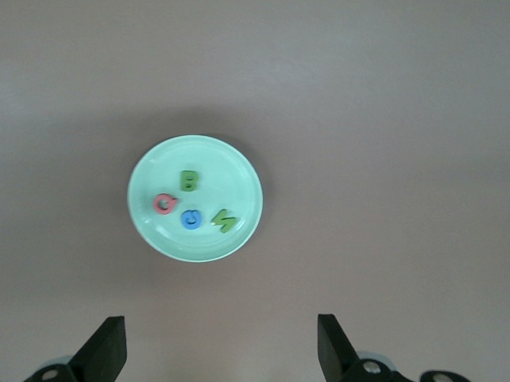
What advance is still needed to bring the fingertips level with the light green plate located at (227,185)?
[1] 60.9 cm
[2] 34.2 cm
[2] 34.2 cm
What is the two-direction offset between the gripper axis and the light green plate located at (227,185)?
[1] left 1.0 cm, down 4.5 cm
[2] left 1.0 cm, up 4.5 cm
[2] left 1.0 cm, up 4.5 cm
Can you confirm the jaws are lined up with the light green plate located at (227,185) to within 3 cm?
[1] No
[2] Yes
[1] No
